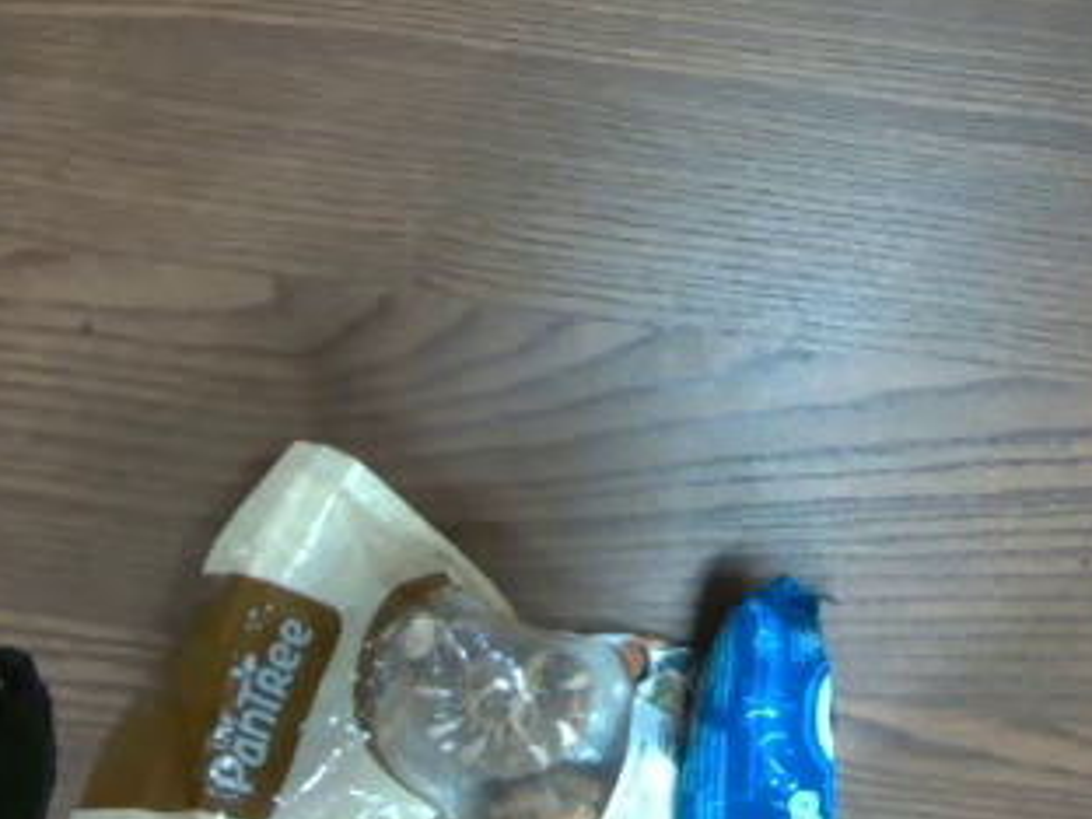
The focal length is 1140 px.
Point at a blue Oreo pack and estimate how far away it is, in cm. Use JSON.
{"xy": [757, 754], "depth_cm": 34.9}
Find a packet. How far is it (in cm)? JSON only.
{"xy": [386, 778], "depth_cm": 34.9}
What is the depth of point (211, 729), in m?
0.338
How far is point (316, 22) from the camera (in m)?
0.399
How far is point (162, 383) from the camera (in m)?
0.390
